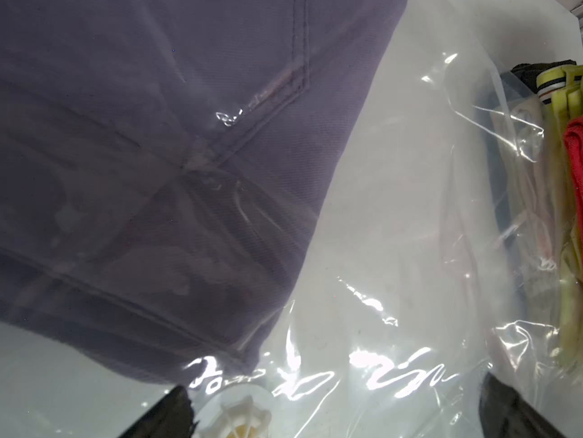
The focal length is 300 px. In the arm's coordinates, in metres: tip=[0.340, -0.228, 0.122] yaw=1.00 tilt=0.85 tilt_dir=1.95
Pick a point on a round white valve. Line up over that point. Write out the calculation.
Round white valve: pixel (237, 434)
Going straight down, the gripper lands at: (239, 344)
Offset right in the picture ~ 0.003 m
Offset up in the picture ~ -0.047 m
Picture right, in the arm's axes = (cos(yaw), sin(yaw)) = (cos(1.00), sin(1.00)) = (0.540, 0.841)
Picture up, in the arm's axes = (-sin(yaw), cos(yaw)) = (-0.841, 0.540)
Move = offset right * picture right + offset up * picture up = 0.003 * (0.540, 0.841) + (-0.047) * (-0.841, 0.540) = (0.041, -0.023) m
Goal = tip + move = (0.340, -0.228) + (0.041, -0.023) = (0.381, -0.251) m
Distance to move = sqrt(0.041**2 + (-0.023)**2) = 0.047 m
Already lined up (within 0.02 m)? 0.047 >= 0.02, so no
